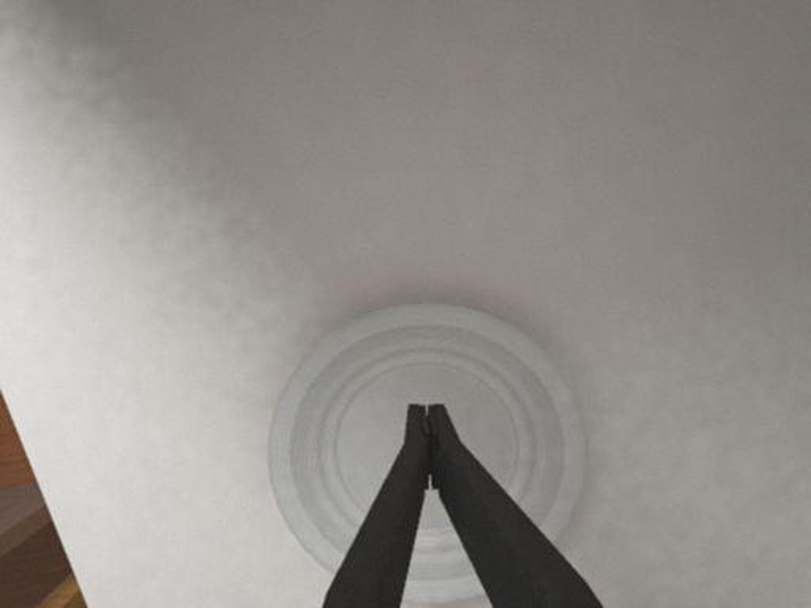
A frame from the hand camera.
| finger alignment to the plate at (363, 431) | Left by 0.036 m and down by 0.078 m. |
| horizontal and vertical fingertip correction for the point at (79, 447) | Left by 0.258 m and down by 0.096 m. |
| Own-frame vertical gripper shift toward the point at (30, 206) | Up. |
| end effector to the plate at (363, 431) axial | 0.132 m. |
